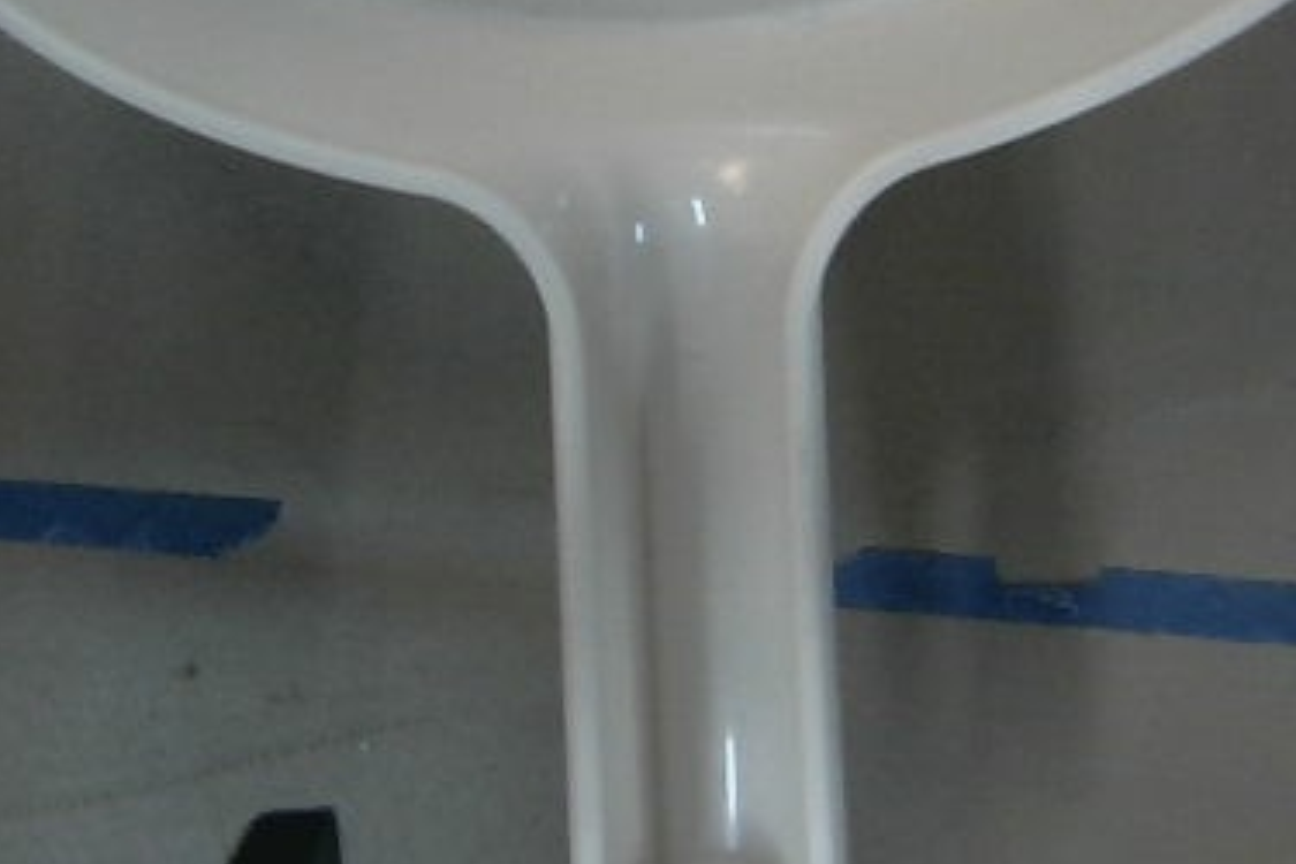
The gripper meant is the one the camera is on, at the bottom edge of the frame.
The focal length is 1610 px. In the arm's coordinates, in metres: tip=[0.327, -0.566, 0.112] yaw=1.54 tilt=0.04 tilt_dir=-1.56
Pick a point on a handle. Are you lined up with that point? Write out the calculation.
Handle: pixel (679, 288)
Where the gripper would land: (806, 666)
Gap right in the image ~ -0.016 m
Gap up in the image ~ 0.049 m
Image right, in the arm's axes = (cos(yaw), sin(yaw)) = (cos(1.54), sin(1.54)) = (0.031, 1.000)
Image up, in the arm's axes = (-sin(yaw), cos(yaw)) = (-1.000, 0.031)
Move = gap right * image right + gap up * image up = -0.016 * (0.031, 1.000) + 0.049 * (-1.000, 0.031) = (-0.049, -0.014) m
Goal = tip + move = (0.327, -0.566) + (-0.049, -0.014) = (0.278, -0.580) m
Length of the move = sqrt((-0.049)**2 + (-0.014)**2) = 0.051 m
Lined up (within 0.02 m)? 0.051 >= 0.02, so no
